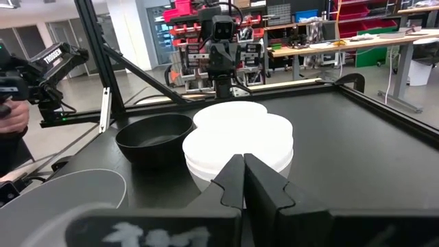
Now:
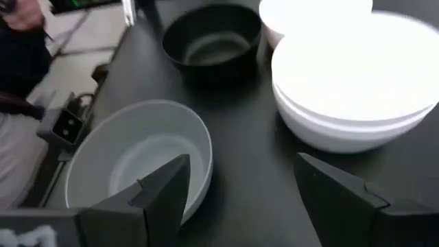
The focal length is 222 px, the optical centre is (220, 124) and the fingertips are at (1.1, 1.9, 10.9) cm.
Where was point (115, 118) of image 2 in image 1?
[53, 182]
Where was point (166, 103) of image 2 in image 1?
[100, 170]
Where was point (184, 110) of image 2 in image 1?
[113, 174]
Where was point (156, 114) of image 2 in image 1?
[90, 181]
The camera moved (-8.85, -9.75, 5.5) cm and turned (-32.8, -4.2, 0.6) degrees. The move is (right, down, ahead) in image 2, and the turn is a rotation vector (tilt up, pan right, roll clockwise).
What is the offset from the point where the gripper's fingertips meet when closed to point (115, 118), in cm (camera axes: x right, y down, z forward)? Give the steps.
Match in image 1: (53, 182)
Lens distortion: small
Without the rotation = (53, 182) rotated by (32.8, 4.2, -0.6) degrees = (75, 53)
Disparity in y = 53 - 118 = -65 px
Pixels from centre = 53 - 124 = -71 px
Depth = (focal length * move down - pixels from centre * move ahead) / disparity = (222 * (-9.75) - (-71) * 5.5) / (-65) = (-2164.5 - (-390.5)) / (-65) = -1774 / (-65) = 27.3 cm
Right of the camera = (x - centre x) * depth / focal length = (115 - 220) * 27.3 / 222 = -12.9 cm
Down from the camera = (y - centre y) * depth / focal length = (118 - 124) * 27.3 / 222 = -0.7 cm
From the fingertips = (right, down, depth) - fingertips = (-12.9, -0.7, 27.3) - (1.1, 1.9, 10.9) = (-14.0, -2.6, 16.4) cm
Between the fingers? no
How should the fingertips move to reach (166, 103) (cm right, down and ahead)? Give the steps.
Match in image 1: (100, 170)
Lens distortion: small
Without the rotation = (100, 170) rotated by (32.8, 4.2, -0.6) degrees = (115, 40)
Disparity in y = 40 - 103 = -63 px
Pixels from centre = 40 - 124 = -84 px
Depth = (focal length * move down - pixels from centre * move ahead) / disparity = (222 * (-9.75) - (-84) * 5.5) / (-63) = (-2164.5 - (-462)) / (-63) = -1702.5 / (-63) = 27.0 cm
Right of the camera = (x - centre x) * depth / focal length = (166 - 220) * 27.0 / 222 = -6.6 cm
Down from the camera = (y - centre y) * depth / focal length = (103 - 124) * 27.0 / 222 = -2.6 cm
From the fingertips = (right, down, depth) - fingertips = (-6.6, -2.6, 27.0) - (1.1, 1.9, 10.9) = (-7.7, -4.5, 16.1) cm
Between the fingers? no
